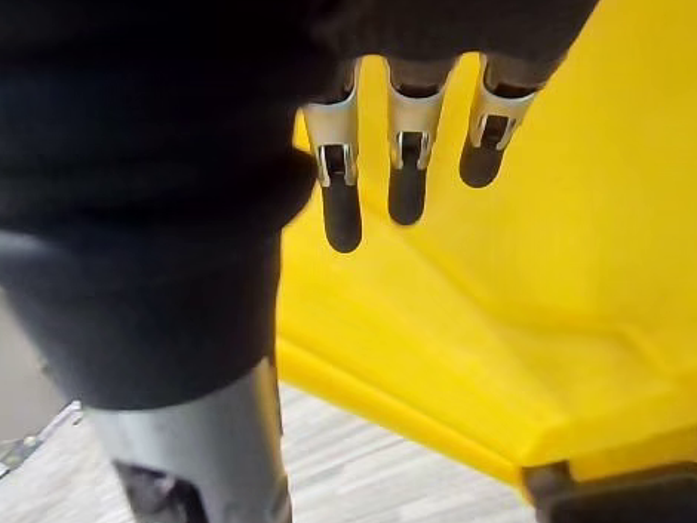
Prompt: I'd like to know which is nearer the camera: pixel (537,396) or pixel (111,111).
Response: Pixel (111,111).

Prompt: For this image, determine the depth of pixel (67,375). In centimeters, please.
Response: 7.0 centimetres.

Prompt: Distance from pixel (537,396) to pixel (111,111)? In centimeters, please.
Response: 27.3 centimetres.

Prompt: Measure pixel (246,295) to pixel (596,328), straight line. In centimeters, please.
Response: 22.3 centimetres.

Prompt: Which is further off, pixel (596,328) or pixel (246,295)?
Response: Pixel (596,328).

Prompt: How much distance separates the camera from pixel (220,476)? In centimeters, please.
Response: 7.7 centimetres.

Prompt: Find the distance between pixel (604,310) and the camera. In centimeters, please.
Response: 22.6 centimetres.

